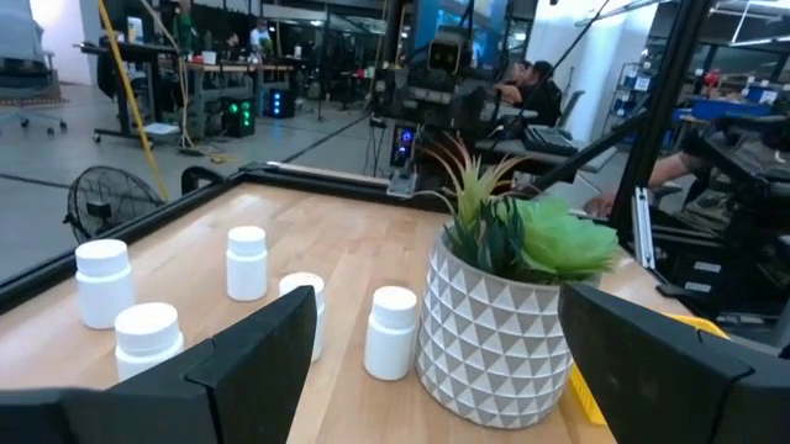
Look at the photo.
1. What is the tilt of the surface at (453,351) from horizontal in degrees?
about 90°
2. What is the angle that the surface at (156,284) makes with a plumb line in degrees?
about 90°
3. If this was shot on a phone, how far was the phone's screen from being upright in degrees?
about 22°
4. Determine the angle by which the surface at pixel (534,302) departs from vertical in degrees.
about 4°
